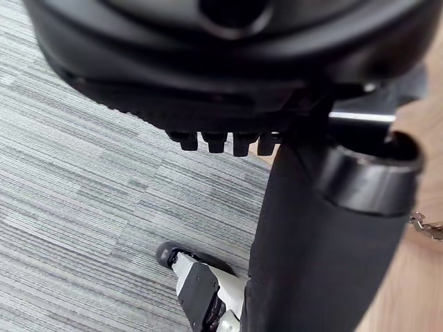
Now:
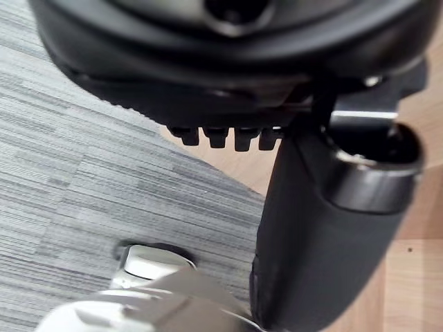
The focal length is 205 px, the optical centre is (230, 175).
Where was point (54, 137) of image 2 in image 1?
[137, 142]
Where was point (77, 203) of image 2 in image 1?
[154, 206]
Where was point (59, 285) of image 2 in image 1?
[130, 292]
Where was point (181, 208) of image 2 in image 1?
[253, 221]
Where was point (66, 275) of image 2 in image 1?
[137, 282]
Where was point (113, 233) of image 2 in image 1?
[185, 241]
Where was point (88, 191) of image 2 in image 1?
[165, 196]
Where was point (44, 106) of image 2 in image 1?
hidden
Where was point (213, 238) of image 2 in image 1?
hidden
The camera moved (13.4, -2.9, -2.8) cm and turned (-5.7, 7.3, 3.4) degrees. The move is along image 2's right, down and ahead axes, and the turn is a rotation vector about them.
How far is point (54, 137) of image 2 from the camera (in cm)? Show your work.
Same point in image 1: (137, 142)
Lens distortion: small
Corrected for the turn = (137, 142) rotated by (5.7, -7.3, -3.4) degrees = (98, 124)
Parallax in x = 98 - 54 = 44 px
Pixels from centre = 98 - 230 = -132 px
Depth = (focal length * move right - pixels from centre * move ahead) / parallax = (205 * 13.4 - (-132) * (-2.8)) / 44 = (2747 - 369.6) / 44 = 2377.4 / 44 = 54.0 cm
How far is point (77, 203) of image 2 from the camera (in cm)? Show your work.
Same point in image 1: (154, 206)
Lens distortion: small
Corrected for the turn = (154, 206) rotated by (5.7, -7.3, -3.4) degrees = (125, 192)
Parallax in x = 125 - 77 = 48 px
Pixels from centre = 125 - 230 = -105 px
Depth = (focal length * move right - pixels from centre * move ahead) / parallax = (205 * 13.4 - (-105) * (-2.8)) / 48 = (2747 - 294) / 48 = 2453 / 48 = 51.1 cm
